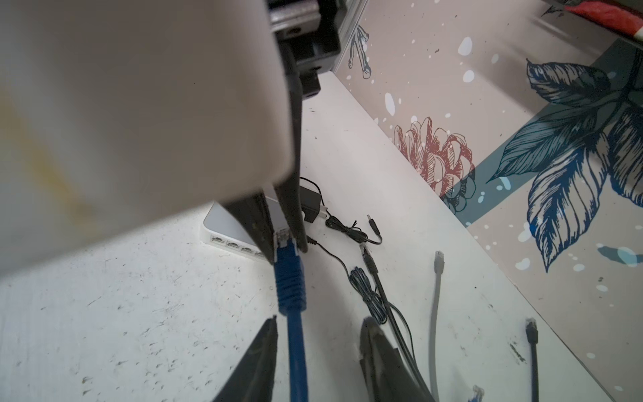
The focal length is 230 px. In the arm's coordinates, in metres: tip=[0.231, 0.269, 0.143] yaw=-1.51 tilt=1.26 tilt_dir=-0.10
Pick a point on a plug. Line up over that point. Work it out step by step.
Plug: at (288, 278)
Going straight down, the gripper lands at: (242, 375)
Gap right in the image ≈ -0.014 m (measured parallel to the ground, though from here the point appears right of the landing spot)
Gap up in the image ≈ 0.017 m
Image right, in the arm's axes = (cos(yaw), sin(yaw)) = (cos(-1.51), sin(-1.51)) = (0.061, -0.998)
Image up, in the arm's axes = (-sin(yaw), cos(yaw)) = (0.998, 0.061)
Move = gap right × image right + gap up × image up = -0.014 × (0.061, -0.998) + 0.017 × (0.998, 0.061) = (0.016, 0.015) m
New position = tip + move = (0.231, 0.269) + (0.016, 0.015) = (0.247, 0.284) m
Distance to move = √(0.016² + 0.015²) = 0.022 m
Lined up already (within 0.02 m)? 0.022 ≥ 0.02, so no
